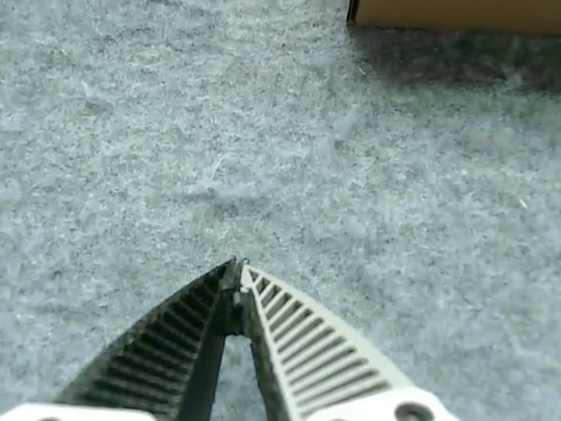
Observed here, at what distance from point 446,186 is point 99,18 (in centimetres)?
13.6

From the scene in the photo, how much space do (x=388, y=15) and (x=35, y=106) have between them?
125mm

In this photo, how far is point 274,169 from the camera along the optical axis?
15.3 centimetres

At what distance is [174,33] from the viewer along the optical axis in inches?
6.57

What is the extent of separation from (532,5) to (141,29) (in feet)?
0.433

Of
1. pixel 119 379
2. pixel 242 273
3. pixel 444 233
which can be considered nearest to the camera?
pixel 119 379

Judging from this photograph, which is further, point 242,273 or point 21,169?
point 21,169

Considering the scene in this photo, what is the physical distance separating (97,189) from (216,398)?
76 millimetres

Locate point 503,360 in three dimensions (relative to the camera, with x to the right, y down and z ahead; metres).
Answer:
(0.064, 0.043, 0.138)

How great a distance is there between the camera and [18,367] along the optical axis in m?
0.139

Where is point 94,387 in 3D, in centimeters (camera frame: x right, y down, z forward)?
(-3.3, 3.1, 8.3)

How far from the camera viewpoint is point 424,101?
15.9 cm

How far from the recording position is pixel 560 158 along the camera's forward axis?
15.3 cm

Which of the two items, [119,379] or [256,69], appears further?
[256,69]

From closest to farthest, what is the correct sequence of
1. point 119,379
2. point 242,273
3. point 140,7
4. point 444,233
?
point 119,379 < point 242,273 < point 444,233 < point 140,7

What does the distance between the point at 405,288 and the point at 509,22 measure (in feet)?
0.319

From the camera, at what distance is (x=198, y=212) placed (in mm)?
150

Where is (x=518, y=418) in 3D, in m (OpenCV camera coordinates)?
(0.066, 0.058, 0.134)

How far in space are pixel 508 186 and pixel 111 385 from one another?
0.420 ft

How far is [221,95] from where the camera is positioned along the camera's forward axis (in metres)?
0.160

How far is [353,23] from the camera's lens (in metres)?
0.167

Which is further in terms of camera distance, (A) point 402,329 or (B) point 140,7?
(B) point 140,7

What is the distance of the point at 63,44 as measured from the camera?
0.547ft
